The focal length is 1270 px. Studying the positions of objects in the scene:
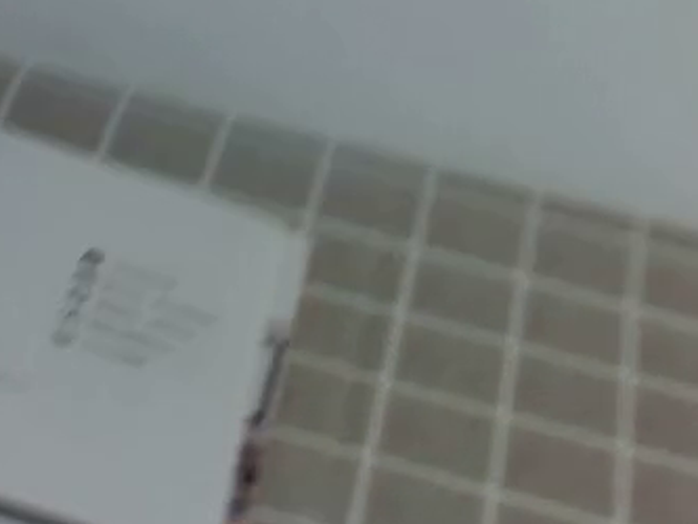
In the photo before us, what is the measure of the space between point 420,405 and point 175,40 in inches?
8.19

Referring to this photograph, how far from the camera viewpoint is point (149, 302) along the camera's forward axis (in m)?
0.51

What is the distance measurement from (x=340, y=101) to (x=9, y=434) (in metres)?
0.24

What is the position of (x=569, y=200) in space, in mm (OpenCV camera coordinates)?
(106, -29, 625)

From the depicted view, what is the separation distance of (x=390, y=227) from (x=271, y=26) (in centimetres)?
10.5

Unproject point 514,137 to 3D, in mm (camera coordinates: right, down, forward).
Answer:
(77, -58, 604)

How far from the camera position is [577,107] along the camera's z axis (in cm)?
58.6

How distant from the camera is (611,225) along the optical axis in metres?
0.62

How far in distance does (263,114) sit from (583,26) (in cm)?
15.7

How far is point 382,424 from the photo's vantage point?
20.05 inches

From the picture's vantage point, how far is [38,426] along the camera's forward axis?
45.0 cm

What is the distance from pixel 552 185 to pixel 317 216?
0.12 m

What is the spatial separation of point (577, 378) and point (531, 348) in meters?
0.02

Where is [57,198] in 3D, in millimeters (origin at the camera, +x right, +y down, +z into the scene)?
(-123, -27, 534)

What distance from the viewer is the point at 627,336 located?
570 millimetres

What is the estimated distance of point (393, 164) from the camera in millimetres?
619

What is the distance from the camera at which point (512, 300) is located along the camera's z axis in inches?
22.52

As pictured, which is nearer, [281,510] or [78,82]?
[281,510]

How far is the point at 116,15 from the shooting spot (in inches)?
23.13

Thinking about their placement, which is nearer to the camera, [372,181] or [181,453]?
[181,453]

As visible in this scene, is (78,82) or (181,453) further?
(78,82)
